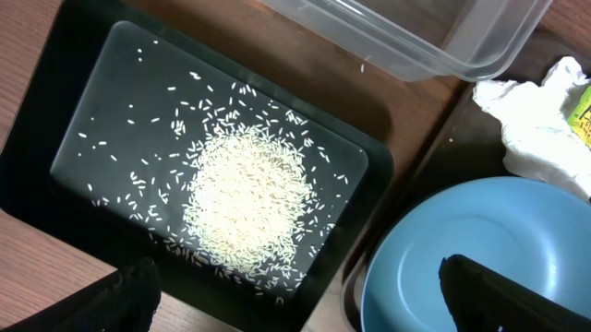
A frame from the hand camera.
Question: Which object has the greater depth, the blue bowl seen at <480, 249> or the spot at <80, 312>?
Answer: blue bowl seen at <480, 249>

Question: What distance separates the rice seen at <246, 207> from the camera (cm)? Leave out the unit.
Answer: 26.6

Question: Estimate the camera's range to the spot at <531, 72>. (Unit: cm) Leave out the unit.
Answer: 24.1

